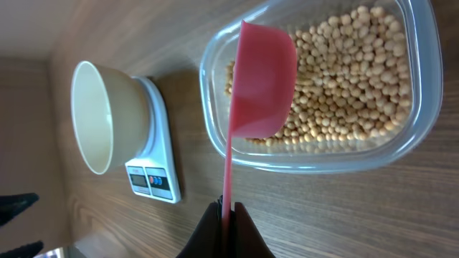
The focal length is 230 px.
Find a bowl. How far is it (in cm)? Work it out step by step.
Location: (105, 85)
Opposite edges: (105, 67), (116, 166)
Size in the image = √((116 - 105)² + (166 - 67)²) = 100 px
Real size ≈ 13.5 cm
Depth = focal length · real size / size in the image = 230 · 13.5 / 100 = 31.1 cm
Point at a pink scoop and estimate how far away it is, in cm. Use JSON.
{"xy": [265, 67], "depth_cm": 11.6}
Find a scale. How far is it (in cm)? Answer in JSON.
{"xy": [150, 168], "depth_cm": 39.8}
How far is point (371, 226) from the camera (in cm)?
19.7
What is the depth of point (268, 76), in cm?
11.6
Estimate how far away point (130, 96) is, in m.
0.317
